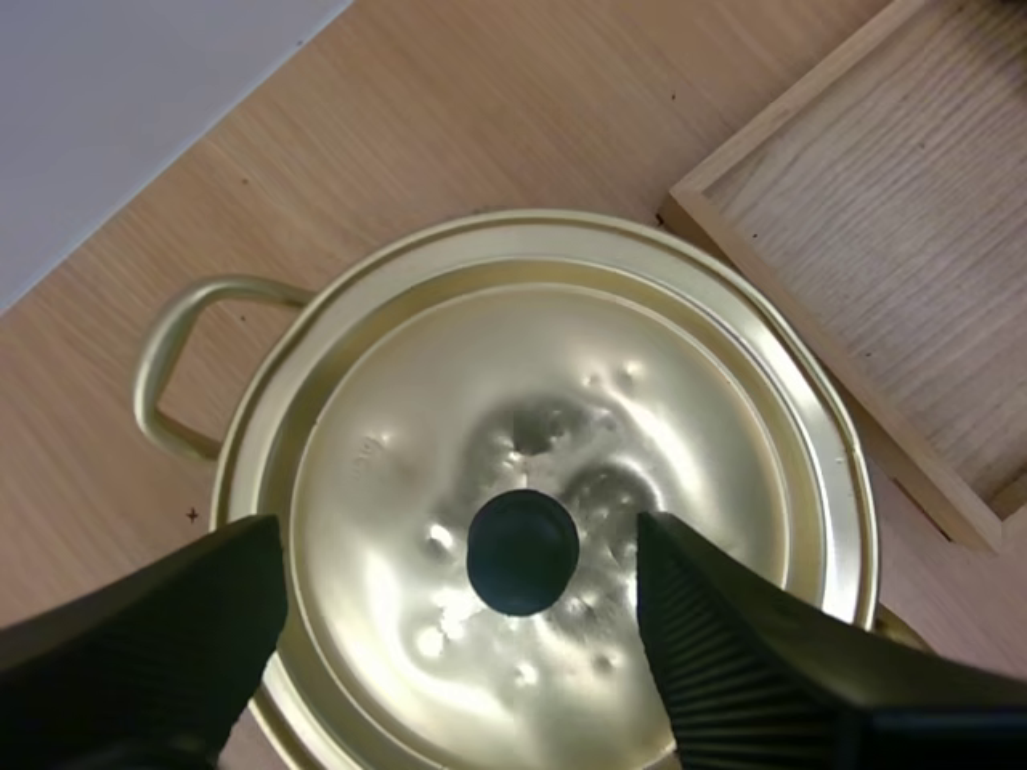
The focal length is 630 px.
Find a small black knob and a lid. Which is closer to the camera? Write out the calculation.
Small black knob: pixel (522, 538), depth ≈ 13.3 cm
Lid: pixel (575, 360), depth ≈ 16.4 cm
Depths: 13.3 < 16.4
Answer: small black knob
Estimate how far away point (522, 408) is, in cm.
16.4
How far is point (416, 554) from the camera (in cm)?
16.3
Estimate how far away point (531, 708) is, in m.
0.160
